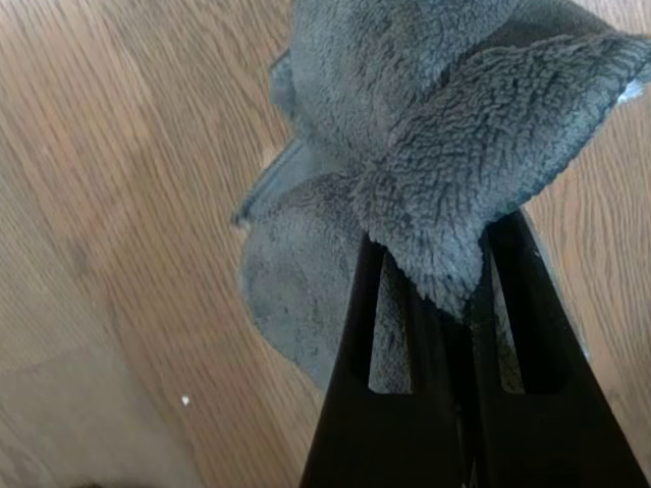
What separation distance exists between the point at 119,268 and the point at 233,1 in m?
0.233

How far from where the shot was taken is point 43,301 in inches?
22.18

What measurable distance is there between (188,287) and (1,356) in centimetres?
17.8

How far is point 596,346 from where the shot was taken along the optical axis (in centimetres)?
56.8

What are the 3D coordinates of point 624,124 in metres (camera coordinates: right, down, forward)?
(0.229, -0.092, 0.481)

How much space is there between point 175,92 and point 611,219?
1.166ft

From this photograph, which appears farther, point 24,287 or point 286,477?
point 286,477

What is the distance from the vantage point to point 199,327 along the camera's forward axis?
56.8 centimetres

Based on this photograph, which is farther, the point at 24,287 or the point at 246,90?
the point at 24,287

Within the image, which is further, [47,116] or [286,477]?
[286,477]

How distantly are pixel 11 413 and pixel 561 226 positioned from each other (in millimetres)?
506

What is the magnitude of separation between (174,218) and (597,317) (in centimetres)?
36.5

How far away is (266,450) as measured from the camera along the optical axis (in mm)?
621

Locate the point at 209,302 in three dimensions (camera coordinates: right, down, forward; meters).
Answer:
(-0.096, 0.046, 0.558)

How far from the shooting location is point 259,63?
474 millimetres

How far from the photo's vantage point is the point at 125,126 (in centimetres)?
49.8

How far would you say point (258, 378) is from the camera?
1.928 feet

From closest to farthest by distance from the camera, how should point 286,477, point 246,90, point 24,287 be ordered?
point 246,90
point 24,287
point 286,477

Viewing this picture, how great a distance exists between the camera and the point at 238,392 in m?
0.594

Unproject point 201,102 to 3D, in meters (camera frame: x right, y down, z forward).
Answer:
(-0.092, -0.106, 0.488)

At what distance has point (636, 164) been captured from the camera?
492 millimetres

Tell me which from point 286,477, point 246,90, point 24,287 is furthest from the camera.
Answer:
point 286,477

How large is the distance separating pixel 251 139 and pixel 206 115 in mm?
37
